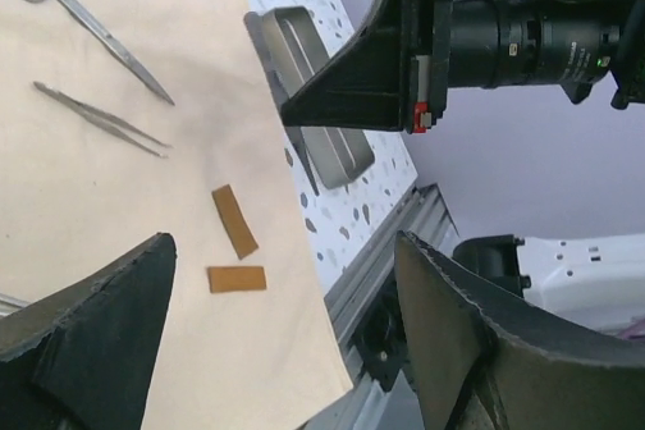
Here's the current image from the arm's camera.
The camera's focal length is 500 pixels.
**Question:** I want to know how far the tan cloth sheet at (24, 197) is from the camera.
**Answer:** 0.266 metres

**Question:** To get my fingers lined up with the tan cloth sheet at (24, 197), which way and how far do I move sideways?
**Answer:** 0.146 metres left

